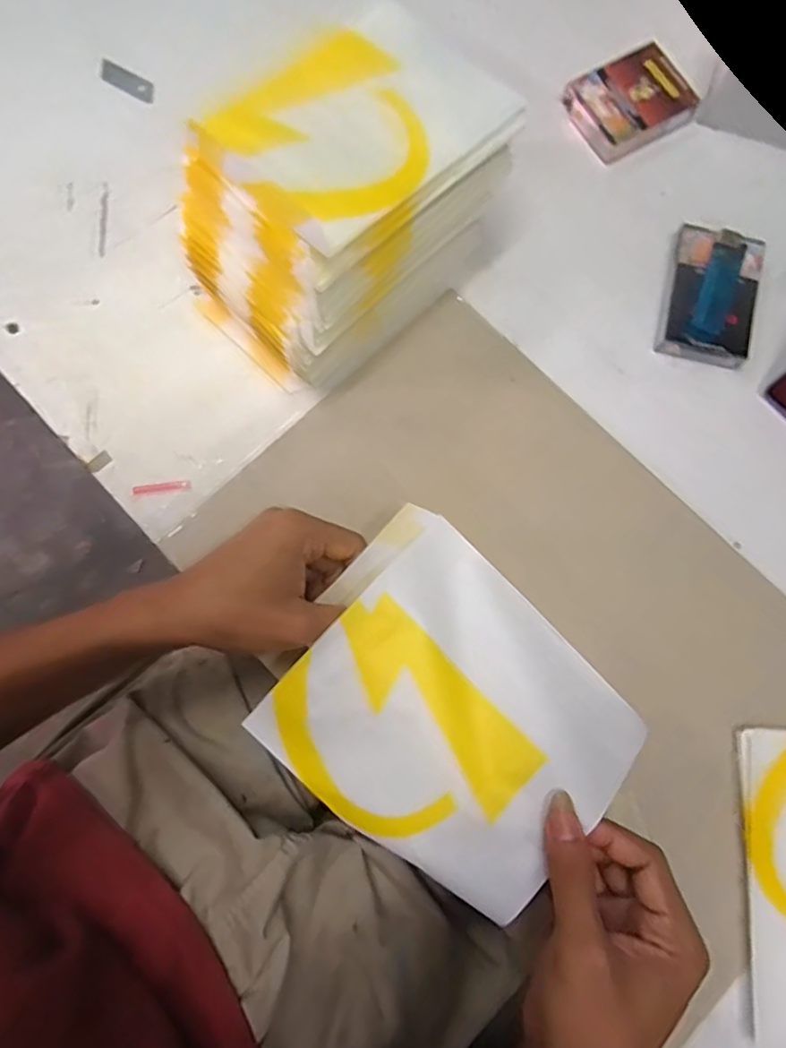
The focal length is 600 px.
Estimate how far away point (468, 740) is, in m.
0.32
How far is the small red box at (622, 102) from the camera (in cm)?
47.0
